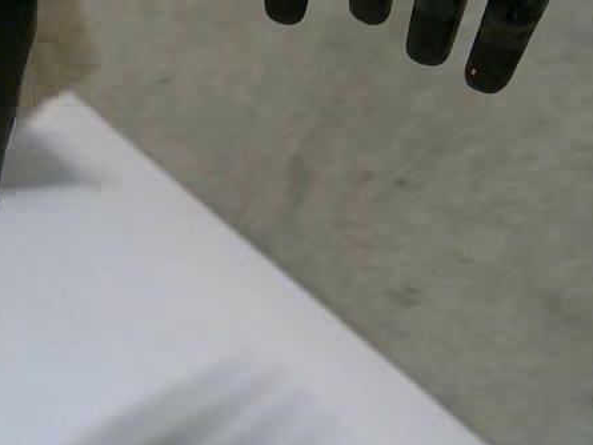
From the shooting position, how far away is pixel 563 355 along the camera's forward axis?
1.725 feet

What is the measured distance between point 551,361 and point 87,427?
44.4 cm

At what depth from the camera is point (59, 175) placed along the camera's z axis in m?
0.497

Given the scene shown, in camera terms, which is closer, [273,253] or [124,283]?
[124,283]

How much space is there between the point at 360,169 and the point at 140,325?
0.321m

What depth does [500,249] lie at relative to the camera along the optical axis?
54.4cm

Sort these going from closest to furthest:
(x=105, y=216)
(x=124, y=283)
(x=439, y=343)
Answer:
(x=124, y=283)
(x=105, y=216)
(x=439, y=343)

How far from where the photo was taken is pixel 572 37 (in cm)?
51.0

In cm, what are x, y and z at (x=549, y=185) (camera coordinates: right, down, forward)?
(24.7, -3.6, 52.4)

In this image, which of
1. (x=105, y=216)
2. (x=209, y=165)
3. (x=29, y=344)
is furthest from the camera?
(x=209, y=165)

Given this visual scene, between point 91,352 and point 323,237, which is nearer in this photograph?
point 91,352

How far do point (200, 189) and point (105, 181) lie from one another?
0.152m

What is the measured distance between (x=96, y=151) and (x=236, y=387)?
14.64 inches

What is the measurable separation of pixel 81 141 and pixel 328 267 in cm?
33.0

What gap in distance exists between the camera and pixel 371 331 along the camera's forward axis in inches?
23.62

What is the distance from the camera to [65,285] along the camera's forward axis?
14.15 inches

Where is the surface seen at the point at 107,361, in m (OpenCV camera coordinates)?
(-0.117, 0.086, 0.320)

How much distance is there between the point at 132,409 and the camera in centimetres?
30.0

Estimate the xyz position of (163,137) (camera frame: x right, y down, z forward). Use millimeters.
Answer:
(-181, -115, 703)

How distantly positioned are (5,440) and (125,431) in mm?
64

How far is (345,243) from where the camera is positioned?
608 millimetres

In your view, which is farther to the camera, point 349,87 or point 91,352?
point 349,87

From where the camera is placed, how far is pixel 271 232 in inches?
25.40
